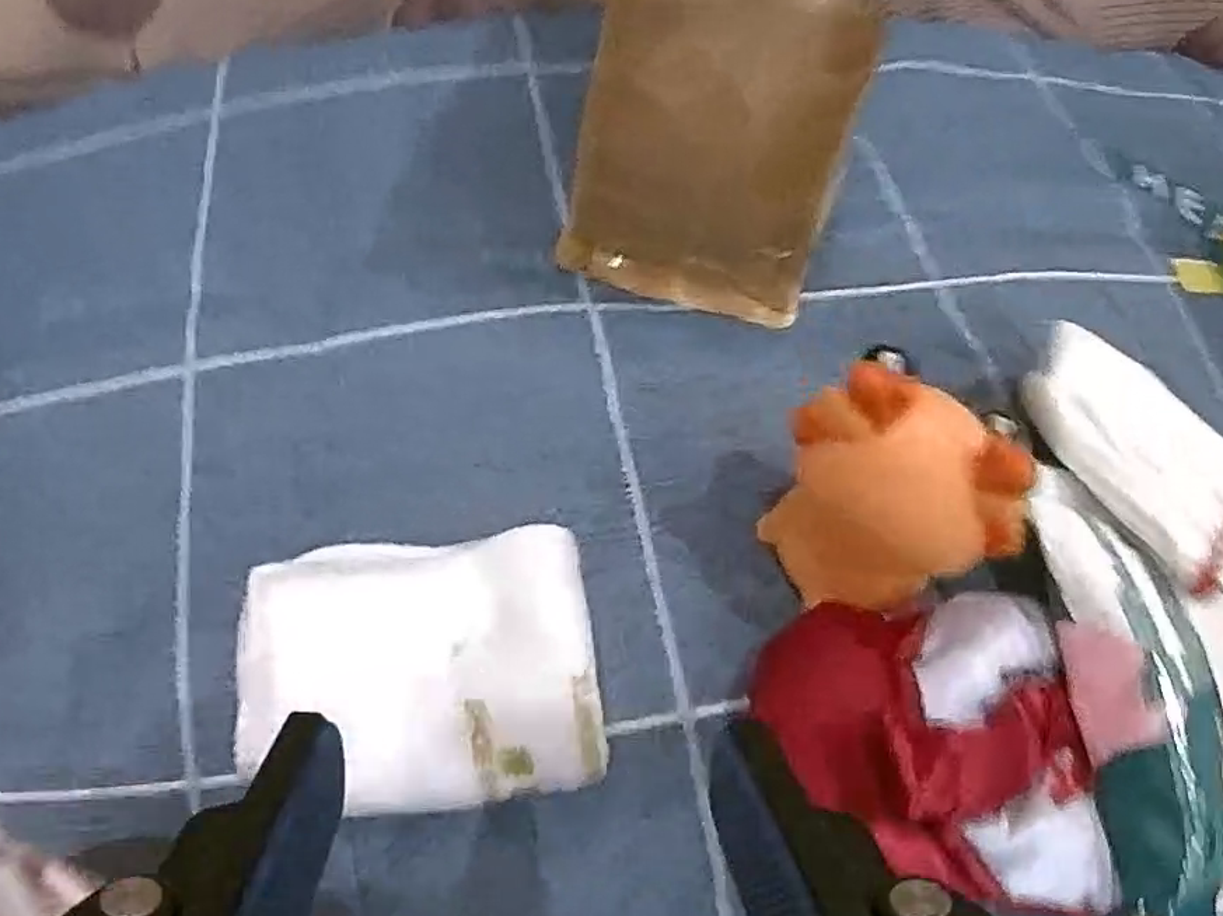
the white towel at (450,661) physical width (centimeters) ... 7.8
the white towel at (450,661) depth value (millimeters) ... 184
